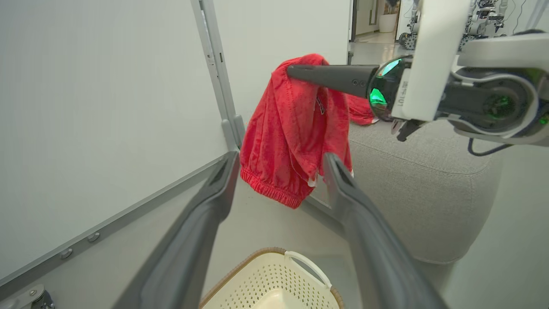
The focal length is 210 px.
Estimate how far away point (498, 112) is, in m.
0.13
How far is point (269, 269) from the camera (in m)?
0.49
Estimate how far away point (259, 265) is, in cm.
46.9
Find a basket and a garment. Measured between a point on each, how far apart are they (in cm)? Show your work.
Basket: pixel (267, 283), depth ≈ 50.2 cm
Garment: pixel (298, 125), depth ≈ 21.4 cm
Gap across the image ≈ 35.5 cm
Depth gap = 50.2 - 21.4 = 28.8 cm
Total distance = √(gap across the image² + depth gap²) = √(35.5² + 28.8²) = 45.7 cm
